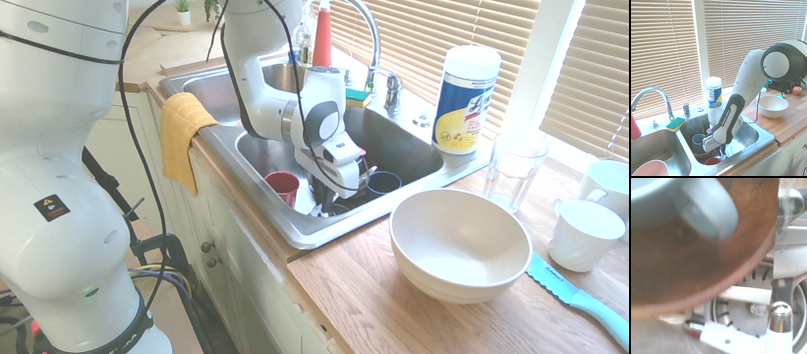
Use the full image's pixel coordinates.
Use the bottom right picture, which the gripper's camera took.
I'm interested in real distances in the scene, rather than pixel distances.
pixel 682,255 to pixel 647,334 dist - 6.7 cm
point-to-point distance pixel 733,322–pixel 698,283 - 5.6 cm
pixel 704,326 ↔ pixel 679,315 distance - 2.2 cm
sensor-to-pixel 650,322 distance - 17.5 cm
